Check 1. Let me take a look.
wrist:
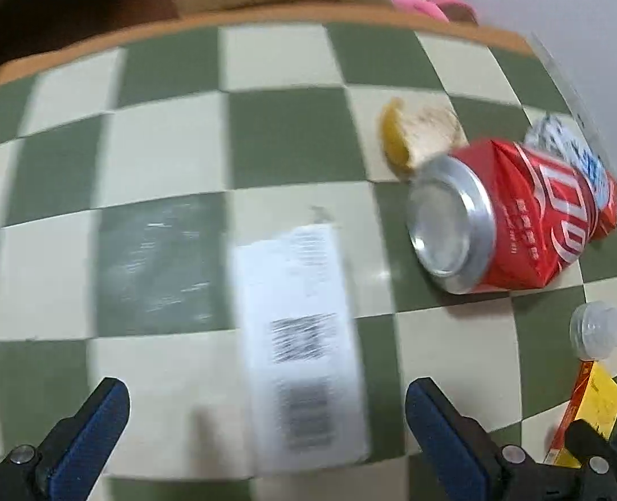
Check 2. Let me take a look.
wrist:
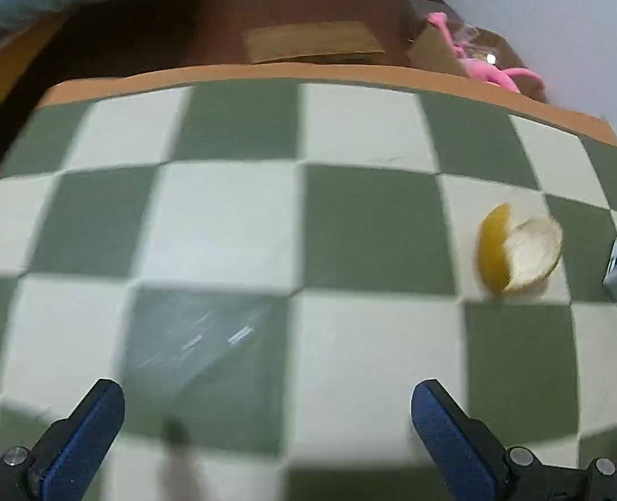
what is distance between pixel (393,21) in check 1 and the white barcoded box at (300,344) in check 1 They're about 0.263 m apart.
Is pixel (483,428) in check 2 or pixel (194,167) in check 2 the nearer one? The nearer one is pixel (483,428) in check 2.
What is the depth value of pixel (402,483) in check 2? 0.115 m from the camera.
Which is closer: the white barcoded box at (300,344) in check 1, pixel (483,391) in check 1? The white barcoded box at (300,344) in check 1 is closer to the camera.
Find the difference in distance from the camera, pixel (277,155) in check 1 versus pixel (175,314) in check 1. Close to 0.031 m.
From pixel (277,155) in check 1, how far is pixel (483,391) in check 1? I get 0.168 m.
